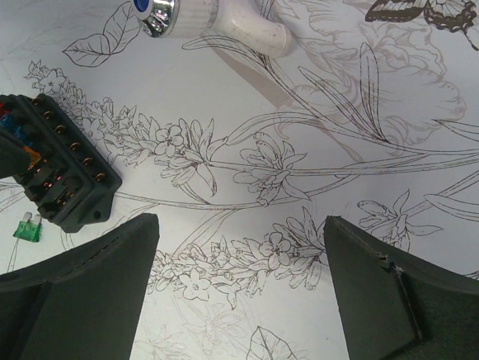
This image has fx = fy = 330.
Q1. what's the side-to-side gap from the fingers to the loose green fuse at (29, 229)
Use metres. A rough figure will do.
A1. Left by 0.15 metres.

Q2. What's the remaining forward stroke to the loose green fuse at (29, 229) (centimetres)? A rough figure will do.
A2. 4 centimetres.

